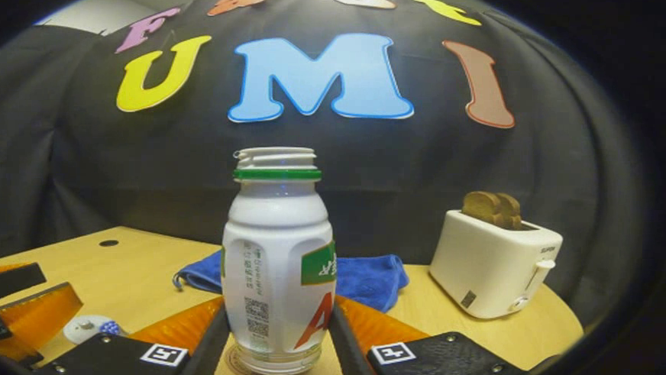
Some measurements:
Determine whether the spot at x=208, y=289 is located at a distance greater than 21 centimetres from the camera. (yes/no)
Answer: yes
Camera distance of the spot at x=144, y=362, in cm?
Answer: 4.1 centimetres.
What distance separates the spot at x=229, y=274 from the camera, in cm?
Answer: I'd estimate 9.8 centimetres.
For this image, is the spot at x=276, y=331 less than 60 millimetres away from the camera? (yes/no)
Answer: no
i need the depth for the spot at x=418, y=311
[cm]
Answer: The depth is 27.2 centimetres.
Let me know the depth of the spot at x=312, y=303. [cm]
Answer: About 10.2 centimetres from the camera.
